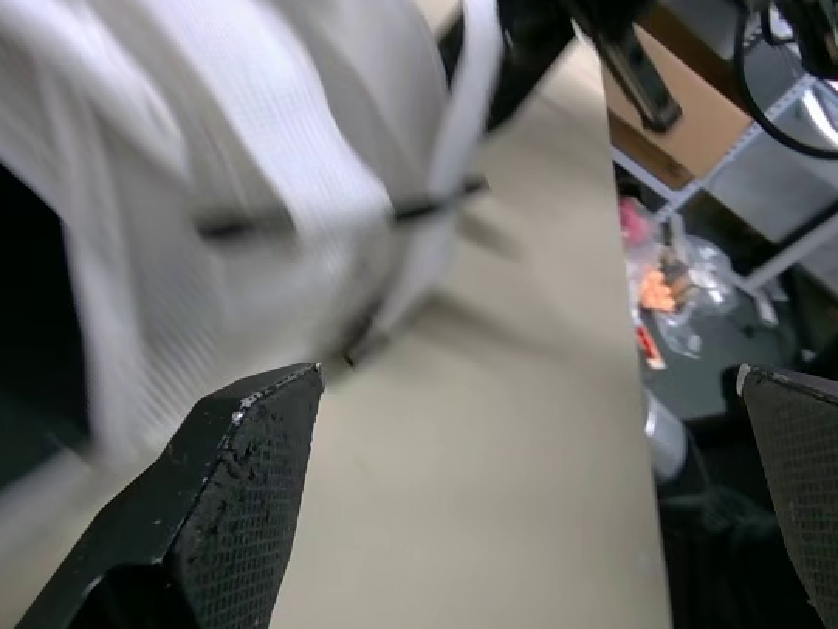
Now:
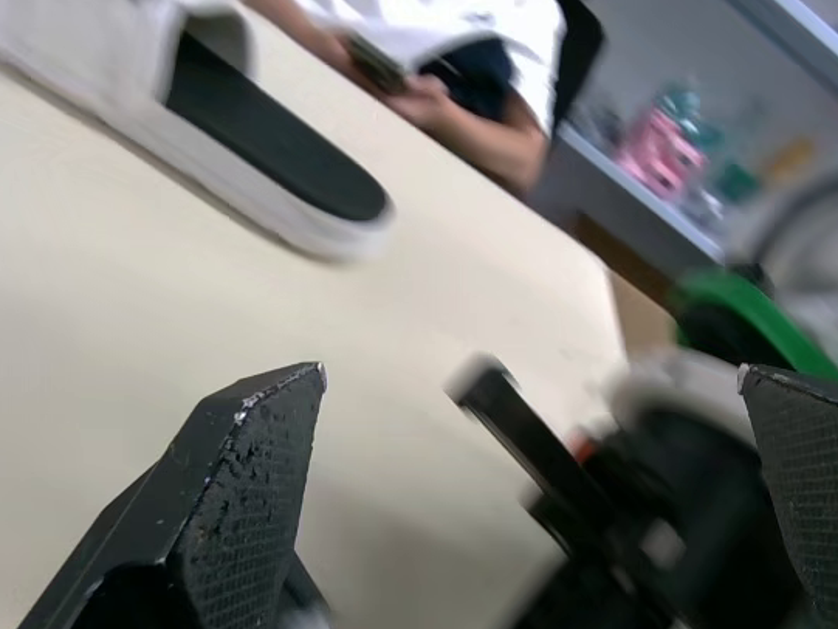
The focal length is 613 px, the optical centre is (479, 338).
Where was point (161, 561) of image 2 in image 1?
on the gripper
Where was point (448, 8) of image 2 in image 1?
out of view
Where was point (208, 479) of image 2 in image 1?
on the gripper
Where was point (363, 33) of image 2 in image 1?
out of view
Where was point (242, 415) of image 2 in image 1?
on the gripper
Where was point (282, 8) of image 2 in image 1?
out of view
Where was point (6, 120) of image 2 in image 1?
out of view
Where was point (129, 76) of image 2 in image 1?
out of view
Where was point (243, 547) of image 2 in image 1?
on the gripper
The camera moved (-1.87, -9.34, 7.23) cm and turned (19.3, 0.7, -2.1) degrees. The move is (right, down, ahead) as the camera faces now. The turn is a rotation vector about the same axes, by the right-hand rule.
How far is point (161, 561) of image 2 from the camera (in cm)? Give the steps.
In image 1: it moves with the camera, so can't triangulate
Estimated depth: about 5.5 cm
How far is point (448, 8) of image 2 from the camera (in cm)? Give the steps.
In image 1: out of view, so can't triangulate
Estimated depth: about 93.1 cm
